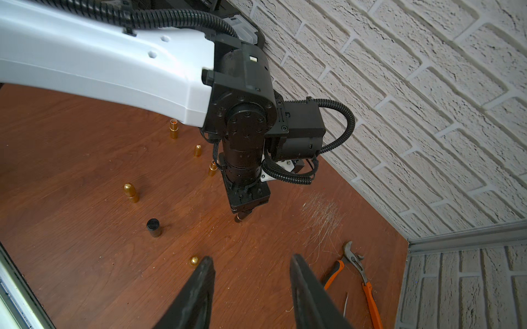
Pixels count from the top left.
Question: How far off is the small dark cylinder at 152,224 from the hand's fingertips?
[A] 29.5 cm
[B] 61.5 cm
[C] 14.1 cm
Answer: [A]

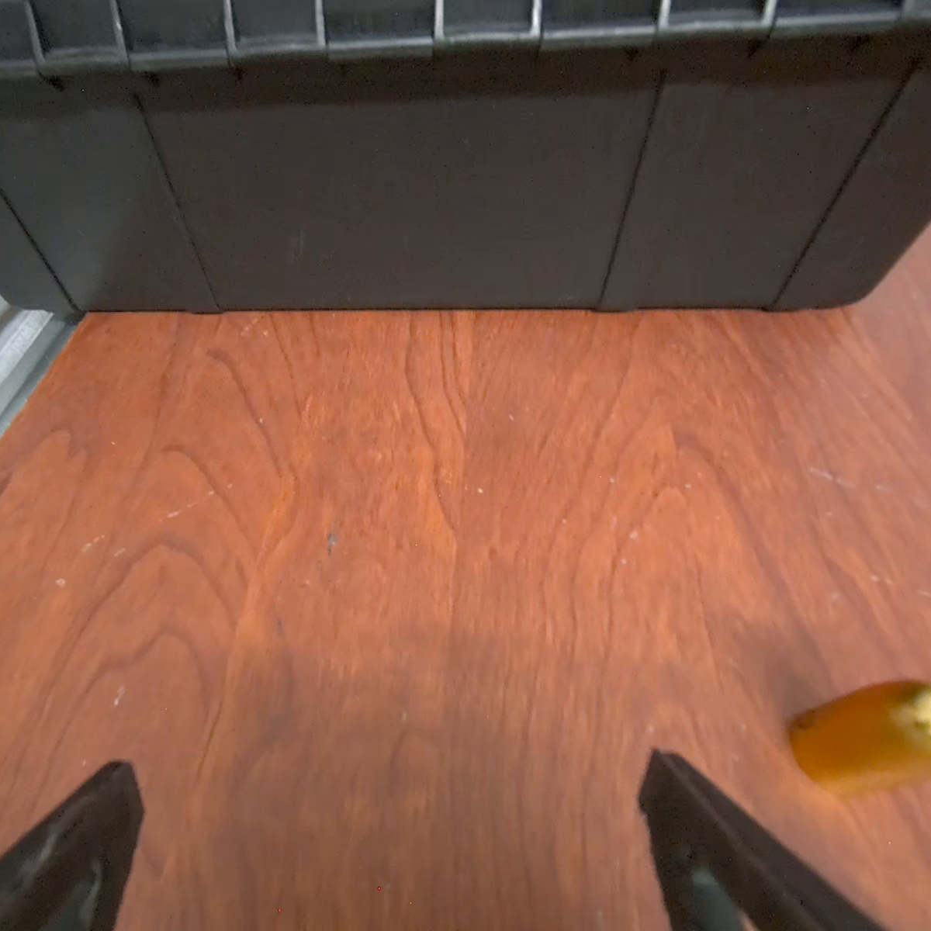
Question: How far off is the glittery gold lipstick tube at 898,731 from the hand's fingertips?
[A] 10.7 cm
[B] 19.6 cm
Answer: [A]

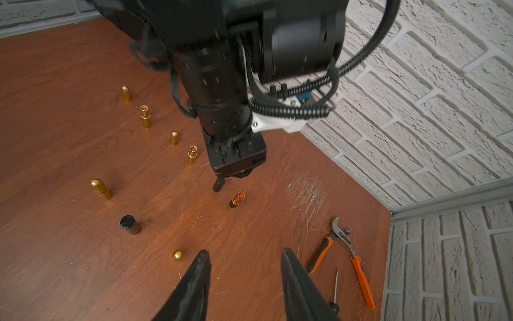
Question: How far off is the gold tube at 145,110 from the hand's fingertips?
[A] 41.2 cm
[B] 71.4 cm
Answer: [A]

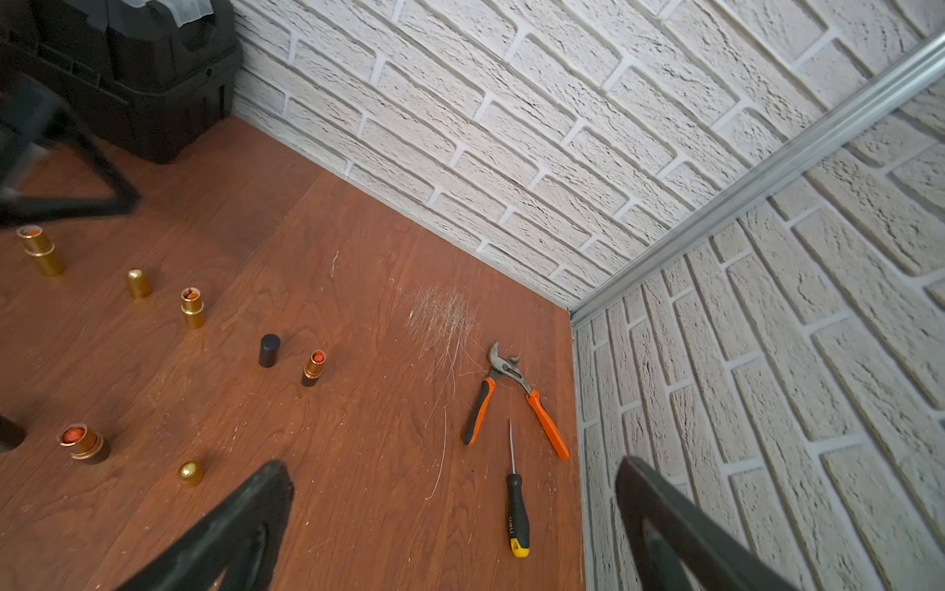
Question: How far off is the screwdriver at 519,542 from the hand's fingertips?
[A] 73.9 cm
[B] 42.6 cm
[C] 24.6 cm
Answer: [B]

